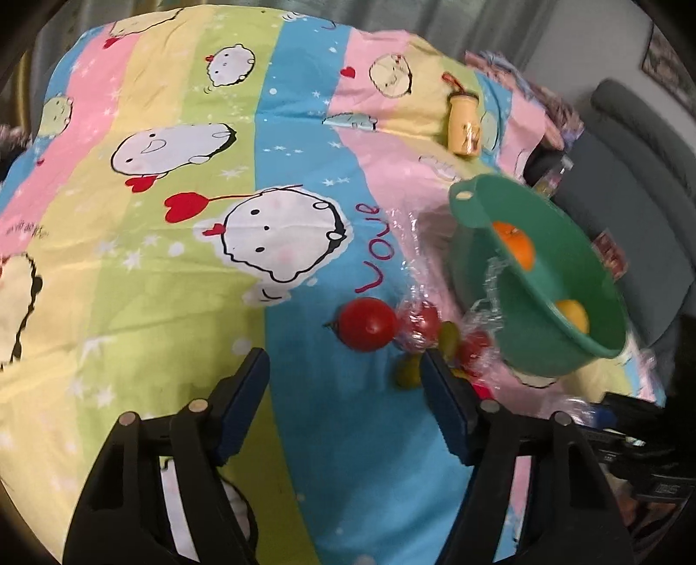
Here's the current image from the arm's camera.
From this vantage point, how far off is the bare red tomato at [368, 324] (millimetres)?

147

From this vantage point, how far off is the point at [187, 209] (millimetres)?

186

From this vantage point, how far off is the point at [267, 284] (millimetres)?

167

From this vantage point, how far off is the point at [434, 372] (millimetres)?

97

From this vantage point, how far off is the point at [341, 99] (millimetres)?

377

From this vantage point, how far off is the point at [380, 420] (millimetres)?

134

